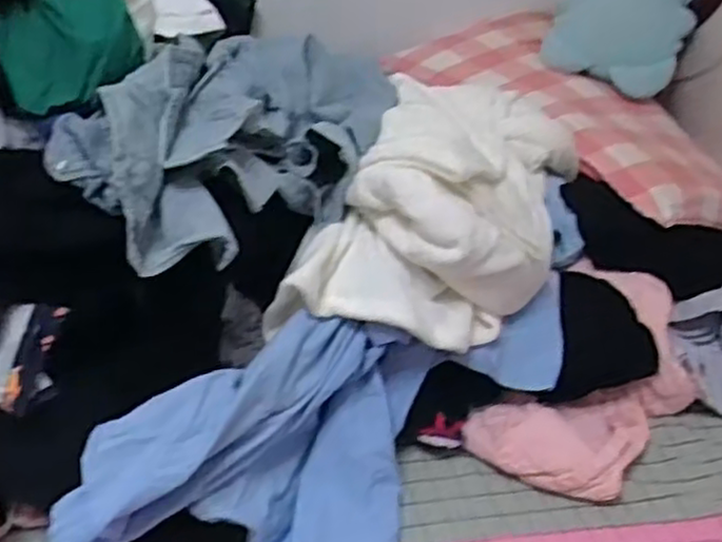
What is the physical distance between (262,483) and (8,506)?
27.0 centimetres

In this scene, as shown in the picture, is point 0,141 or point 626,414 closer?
point 0,141

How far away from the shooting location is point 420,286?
86.5 cm

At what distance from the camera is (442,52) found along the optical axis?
5.005 ft

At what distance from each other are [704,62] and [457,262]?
0.950m

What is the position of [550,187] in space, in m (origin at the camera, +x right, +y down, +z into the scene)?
(0.288, -0.127, 1.144)

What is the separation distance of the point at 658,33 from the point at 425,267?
921 mm

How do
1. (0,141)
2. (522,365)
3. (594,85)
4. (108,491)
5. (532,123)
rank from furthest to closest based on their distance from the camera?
1. (594,85)
2. (532,123)
3. (522,365)
4. (0,141)
5. (108,491)

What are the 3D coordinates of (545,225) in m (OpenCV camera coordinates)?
(0.250, -0.062, 1.018)

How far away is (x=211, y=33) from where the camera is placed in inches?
39.89

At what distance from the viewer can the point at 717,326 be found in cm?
109.2

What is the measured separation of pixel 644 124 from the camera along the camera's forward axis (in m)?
1.371

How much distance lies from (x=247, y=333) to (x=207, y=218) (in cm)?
17.9

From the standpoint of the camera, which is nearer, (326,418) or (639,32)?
(326,418)

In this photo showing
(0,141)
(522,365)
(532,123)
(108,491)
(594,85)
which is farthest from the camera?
(594,85)

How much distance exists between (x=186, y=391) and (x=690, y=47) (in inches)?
49.63

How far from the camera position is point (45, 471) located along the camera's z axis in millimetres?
816

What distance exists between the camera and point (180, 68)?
2.524 feet

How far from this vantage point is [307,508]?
816mm

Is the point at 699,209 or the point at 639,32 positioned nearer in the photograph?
the point at 699,209

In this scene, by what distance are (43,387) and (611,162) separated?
872mm

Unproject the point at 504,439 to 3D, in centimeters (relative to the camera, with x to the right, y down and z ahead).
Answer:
(17.2, 20.2, 90.2)

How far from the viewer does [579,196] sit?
4.033 feet
